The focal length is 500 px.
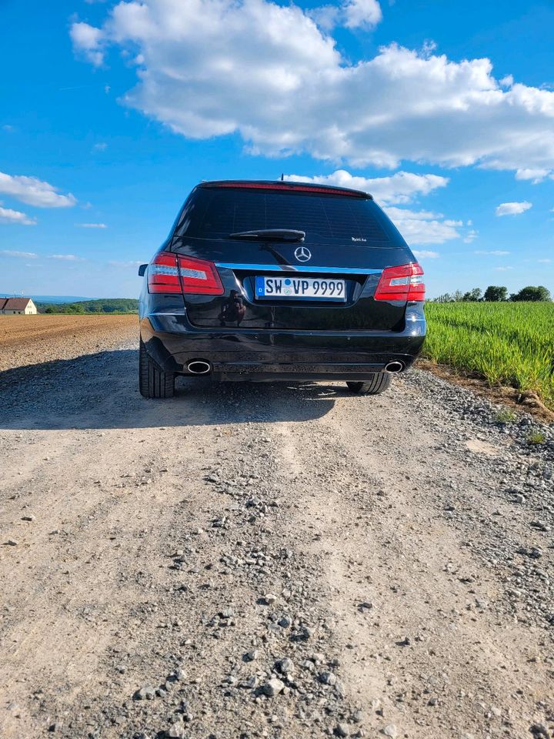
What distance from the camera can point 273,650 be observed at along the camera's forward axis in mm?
1552

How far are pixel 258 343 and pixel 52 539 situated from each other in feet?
6.81

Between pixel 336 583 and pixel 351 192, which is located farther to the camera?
pixel 351 192

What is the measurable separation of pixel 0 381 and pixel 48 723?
5.57 metres

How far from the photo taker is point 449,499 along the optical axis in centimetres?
275

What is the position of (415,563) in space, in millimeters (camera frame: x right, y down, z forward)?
(580, 813, 2094)

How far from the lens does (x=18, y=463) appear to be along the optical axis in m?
3.18

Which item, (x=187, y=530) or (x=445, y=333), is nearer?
(x=187, y=530)

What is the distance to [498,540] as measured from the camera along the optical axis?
2.30 meters

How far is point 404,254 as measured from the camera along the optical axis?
412 cm

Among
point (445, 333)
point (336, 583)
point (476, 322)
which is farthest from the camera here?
point (476, 322)

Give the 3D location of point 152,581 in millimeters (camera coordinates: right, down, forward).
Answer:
(-475, 811, 1906)

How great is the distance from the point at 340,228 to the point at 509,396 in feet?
8.51

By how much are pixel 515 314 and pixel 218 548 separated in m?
13.1

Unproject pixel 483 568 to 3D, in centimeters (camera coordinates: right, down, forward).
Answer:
(86, 83, 207)

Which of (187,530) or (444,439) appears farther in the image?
(444,439)

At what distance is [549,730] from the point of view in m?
1.31

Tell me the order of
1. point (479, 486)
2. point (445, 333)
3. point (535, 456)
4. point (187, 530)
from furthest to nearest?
1. point (445, 333)
2. point (535, 456)
3. point (479, 486)
4. point (187, 530)

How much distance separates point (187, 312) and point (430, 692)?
9.77ft

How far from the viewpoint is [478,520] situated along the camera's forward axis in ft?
8.21

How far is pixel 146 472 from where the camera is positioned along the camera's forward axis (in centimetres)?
302

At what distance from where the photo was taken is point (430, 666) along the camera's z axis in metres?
1.52

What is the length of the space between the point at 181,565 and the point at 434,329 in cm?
823
